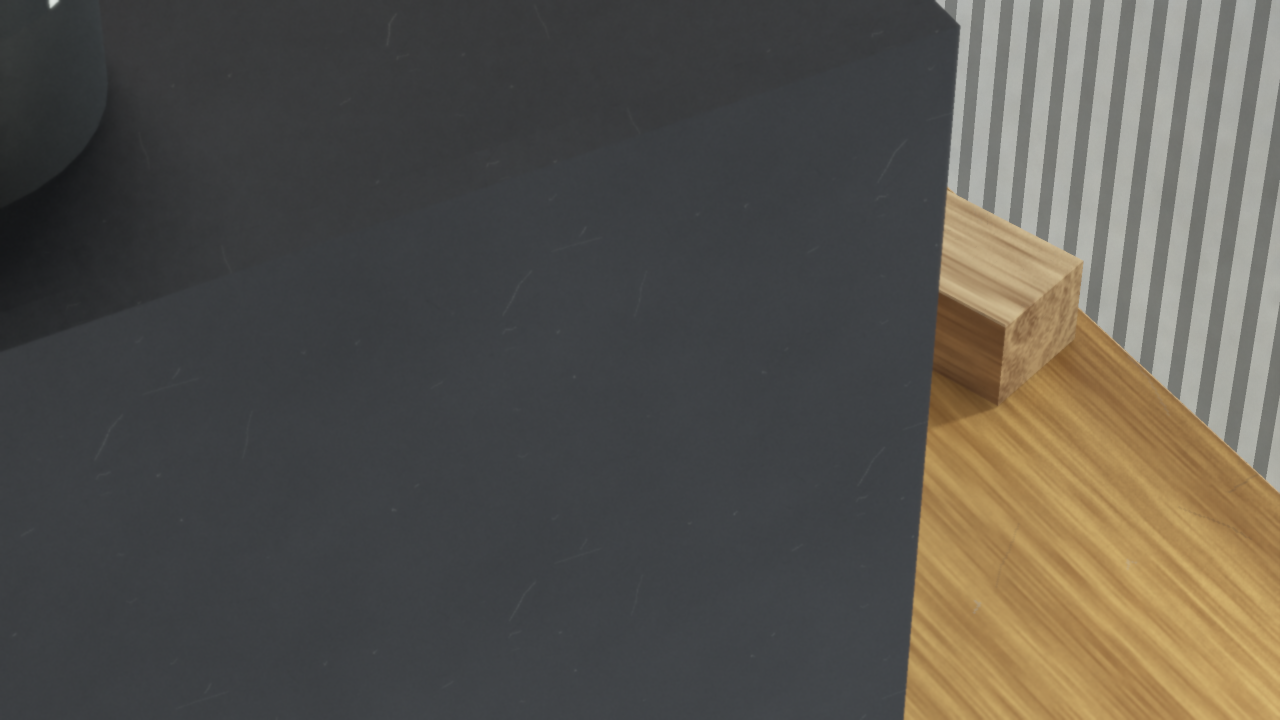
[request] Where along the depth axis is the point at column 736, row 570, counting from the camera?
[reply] 89cm
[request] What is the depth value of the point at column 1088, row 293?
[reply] 190cm
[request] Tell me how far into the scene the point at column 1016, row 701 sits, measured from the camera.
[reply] 110cm
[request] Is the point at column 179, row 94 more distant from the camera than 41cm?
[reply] Yes
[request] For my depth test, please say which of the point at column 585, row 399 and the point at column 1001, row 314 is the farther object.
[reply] The point at column 1001, row 314
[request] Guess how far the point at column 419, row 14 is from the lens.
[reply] 82cm
